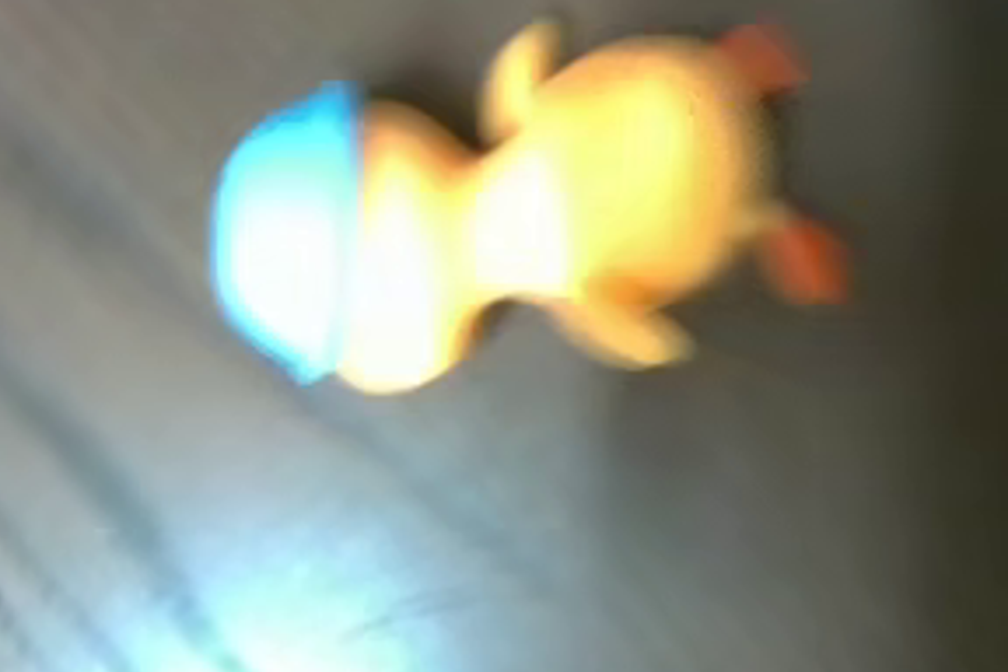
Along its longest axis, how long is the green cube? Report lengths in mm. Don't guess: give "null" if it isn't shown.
null
Give me a length estimate for the blue cap. Report lengths in mm. Don't guess: give "null" if it isn't shown.
Approx. 48 mm
